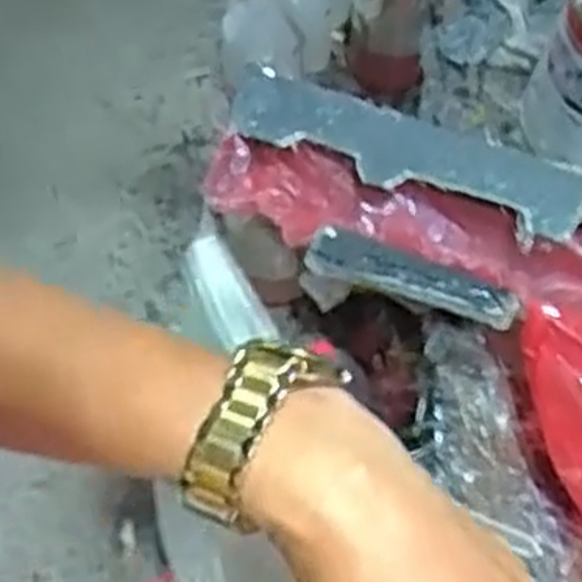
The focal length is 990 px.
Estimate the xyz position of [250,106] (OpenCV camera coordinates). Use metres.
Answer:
(-0.034, -0.153, 0.815)

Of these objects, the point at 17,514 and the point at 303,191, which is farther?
the point at 17,514

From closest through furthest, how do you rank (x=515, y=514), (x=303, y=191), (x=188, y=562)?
1. (x=188, y=562)
2. (x=515, y=514)
3. (x=303, y=191)

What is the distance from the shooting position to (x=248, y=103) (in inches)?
32.14

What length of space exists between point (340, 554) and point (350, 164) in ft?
1.706

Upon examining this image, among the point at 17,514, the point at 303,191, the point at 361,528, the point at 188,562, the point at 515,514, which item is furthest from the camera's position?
the point at 17,514

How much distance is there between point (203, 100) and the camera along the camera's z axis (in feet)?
5.953

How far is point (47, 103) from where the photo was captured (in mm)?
1953

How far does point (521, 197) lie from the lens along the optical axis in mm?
745

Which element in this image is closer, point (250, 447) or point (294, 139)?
point (250, 447)

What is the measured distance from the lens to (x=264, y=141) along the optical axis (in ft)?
2.611

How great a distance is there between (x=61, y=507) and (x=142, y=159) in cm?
64.8

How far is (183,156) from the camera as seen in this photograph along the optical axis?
176.6cm

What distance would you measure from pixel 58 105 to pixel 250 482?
5.603 feet

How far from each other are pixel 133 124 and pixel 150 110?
1.65 inches

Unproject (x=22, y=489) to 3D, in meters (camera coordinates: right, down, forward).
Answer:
(-0.379, 0.278, 1.456)

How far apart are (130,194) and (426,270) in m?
1.175

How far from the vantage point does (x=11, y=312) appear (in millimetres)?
320

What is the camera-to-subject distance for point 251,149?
803mm

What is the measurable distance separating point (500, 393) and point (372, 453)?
476 millimetres

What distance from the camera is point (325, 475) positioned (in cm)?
29.6

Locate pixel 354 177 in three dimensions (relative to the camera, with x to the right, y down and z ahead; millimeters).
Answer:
(51, -90, 780)

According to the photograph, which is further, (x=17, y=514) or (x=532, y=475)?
(x=17, y=514)
